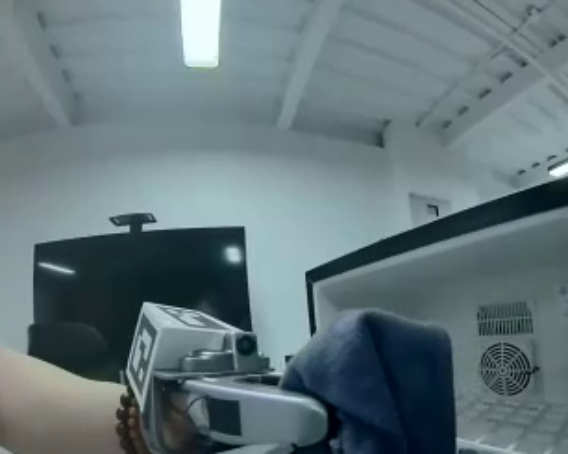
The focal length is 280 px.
Along the camera's viewing axis, the point at [271, 256] is 2.06 m out.
Relative to the camera, the point at [439, 171] sits at a depth of 2.45 m.
In the real scene, the point at [439, 171] and the point at [271, 256] are separated by 1.76 m, point to point.
The point at [295, 169] is at a depth of 2.36 m.
Between the point at [380, 227] and the point at [295, 169], the distance is 0.83 m.
In this image, the depth of the point at [313, 197] is roughly 2.29 m.
The point at [304, 212] sits 2.23 m from the camera.
